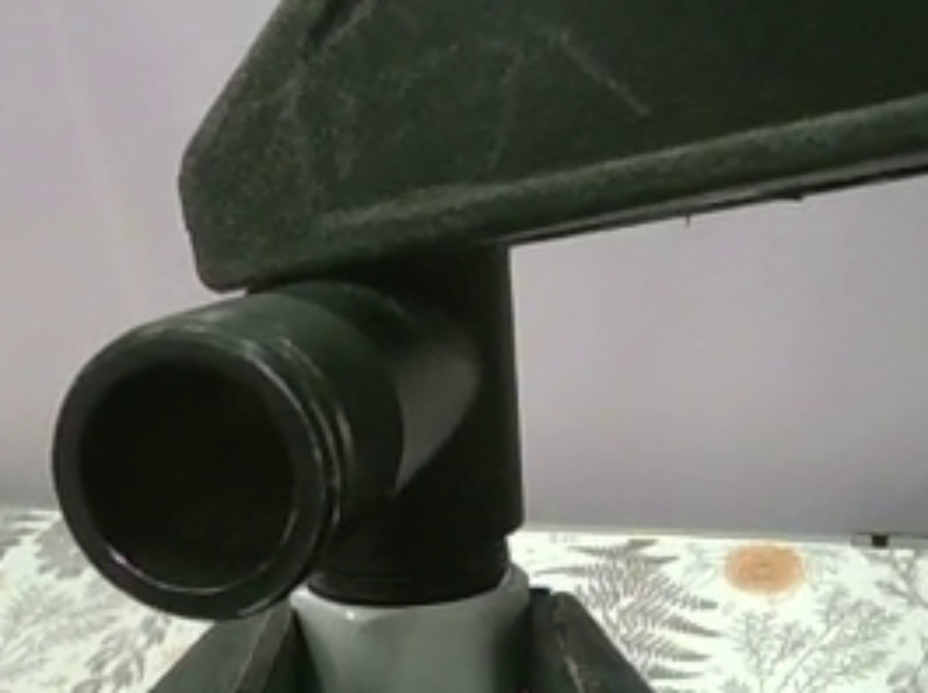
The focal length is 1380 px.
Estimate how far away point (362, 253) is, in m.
0.113
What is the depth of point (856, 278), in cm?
69.6
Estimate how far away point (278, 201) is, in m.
0.115
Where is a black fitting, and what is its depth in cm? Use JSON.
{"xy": [246, 428], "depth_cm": 9.4}
